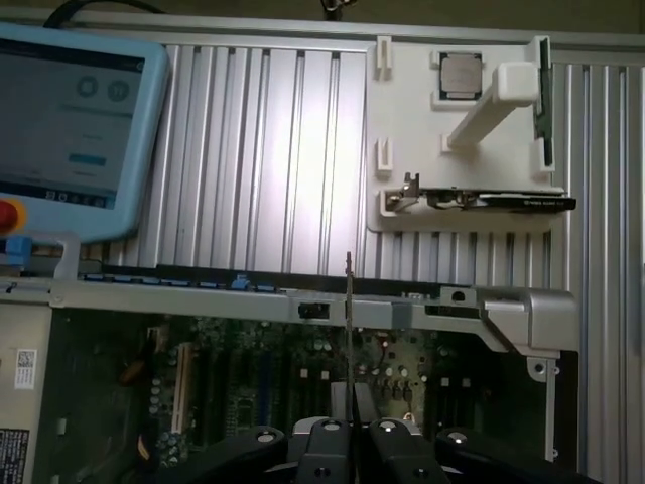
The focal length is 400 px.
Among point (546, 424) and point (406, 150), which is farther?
point (406, 150)

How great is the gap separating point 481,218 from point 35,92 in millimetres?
493

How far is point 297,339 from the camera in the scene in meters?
0.405

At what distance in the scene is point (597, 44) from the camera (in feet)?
1.444

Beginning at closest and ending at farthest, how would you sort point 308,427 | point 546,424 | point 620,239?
point 308,427, point 546,424, point 620,239

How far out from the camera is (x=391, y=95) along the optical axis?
430 mm

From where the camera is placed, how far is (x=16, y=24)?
424mm

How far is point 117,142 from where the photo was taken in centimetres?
41.1

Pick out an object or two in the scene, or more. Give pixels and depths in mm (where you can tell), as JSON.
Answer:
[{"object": "motherboard", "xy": [423, 372], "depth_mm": 398}, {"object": "processor chip", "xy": [459, 76], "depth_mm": 417}, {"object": "white fixture plate", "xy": [403, 111], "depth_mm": 428}, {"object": "ribbed table", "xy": [262, 152], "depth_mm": 439}, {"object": "ram", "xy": [349, 333]}]

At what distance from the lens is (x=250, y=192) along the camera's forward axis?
1.424ft

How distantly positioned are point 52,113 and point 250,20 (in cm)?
23.8

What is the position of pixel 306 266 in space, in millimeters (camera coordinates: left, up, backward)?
(16, -21, -427)

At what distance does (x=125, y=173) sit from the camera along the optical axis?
40.0 centimetres

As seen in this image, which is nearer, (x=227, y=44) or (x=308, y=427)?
(x=308, y=427)

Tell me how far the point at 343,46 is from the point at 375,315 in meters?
0.332

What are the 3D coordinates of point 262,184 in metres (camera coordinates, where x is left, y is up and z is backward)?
(0.065, 0.069, -0.435)

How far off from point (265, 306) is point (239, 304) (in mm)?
17

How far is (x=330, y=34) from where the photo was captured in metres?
0.452
